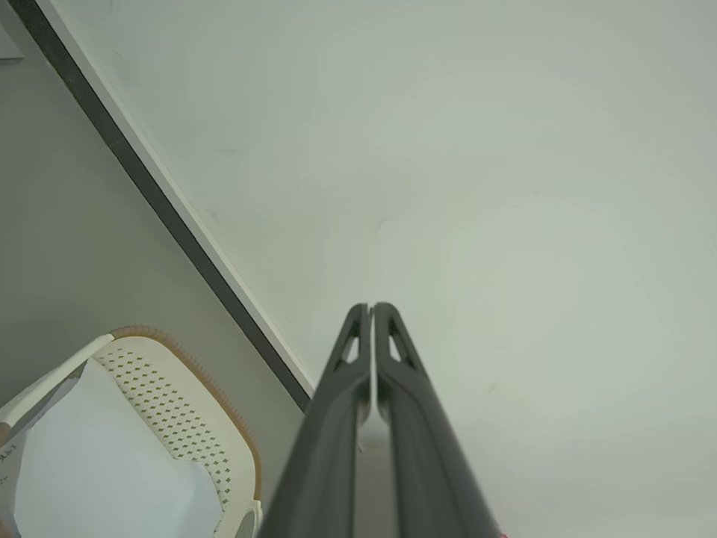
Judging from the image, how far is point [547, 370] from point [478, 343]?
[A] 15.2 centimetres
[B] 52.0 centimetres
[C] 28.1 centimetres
[A]
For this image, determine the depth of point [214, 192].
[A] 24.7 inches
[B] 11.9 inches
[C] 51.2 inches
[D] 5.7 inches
[A]
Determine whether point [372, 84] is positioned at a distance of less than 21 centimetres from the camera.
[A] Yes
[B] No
[B]
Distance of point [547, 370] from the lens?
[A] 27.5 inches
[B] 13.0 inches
[A]
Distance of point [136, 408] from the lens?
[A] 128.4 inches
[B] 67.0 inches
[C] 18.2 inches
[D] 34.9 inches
[C]
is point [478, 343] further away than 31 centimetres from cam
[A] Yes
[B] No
[A]
